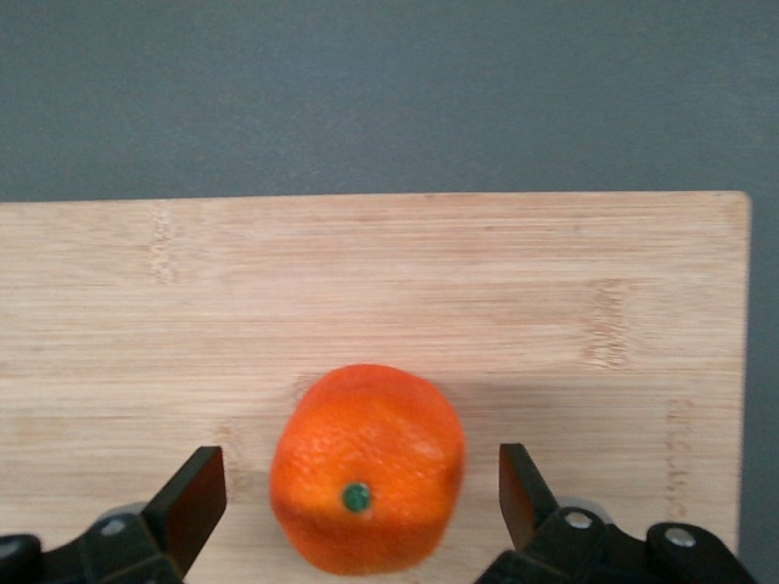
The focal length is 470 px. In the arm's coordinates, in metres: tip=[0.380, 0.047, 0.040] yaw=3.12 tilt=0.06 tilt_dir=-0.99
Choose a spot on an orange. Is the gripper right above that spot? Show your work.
Orange: pixel (369, 465)
Going straight down, the gripper lands at: (363, 475)
Offset right in the picture ≈ 0.004 m
Offset up in the picture ≈ 0.012 m
Picture right, in the arm's axes = (cos(yaw), sin(yaw)) = (cos(3.12), sin(3.12)) = (-1.000, 0.022)
Picture up, in the arm's axes = (-sin(yaw), cos(yaw)) = (-0.022, -1.000)
Move = offset right · picture right + offset up · picture up = 0.004 · (-1.000, 0.022) + 0.012 · (-0.022, -1.000) = (-0.004, -0.012) m
New position = tip + move = (0.380, 0.047) + (-0.004, -0.012) = (0.376, 0.035) m
Length of the move = √((-0.004)² + (-0.012)²) = 0.013 m
Lined up (within 0.02 m)? 0.013 < 0.02, so yes
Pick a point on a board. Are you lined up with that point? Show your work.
Board: pixel (575, 321)
Going straight down, the gripper lands at: (363, 475)
Offset right in the picture ≈ 0.084 m
Offset up in the picture ≈ 0.050 m
Picture right, in the arm's axes = (cos(yaw), sin(yaw)) = (cos(3.12), sin(3.12)) = (-1.000, 0.022)
Picture up, in the arm's axes = (-sin(yaw), cos(yaw)) = (-0.022, -1.000)
Move = offset right · picture right + offset up · picture up = 0.084 · (-1.000, 0.022) + 0.050 · (-0.022, -1.000) = (-0.085, -0.048) m
New position = tip + move = (0.380, 0.047) + (-0.085, -0.048) = (0.295, -0.001) m
Length of the move = √((-0.085)² + (-0.048)²) = 0.098 m
Lined up (within 0.02 m)? 0.098 ≥ 0.02, so no
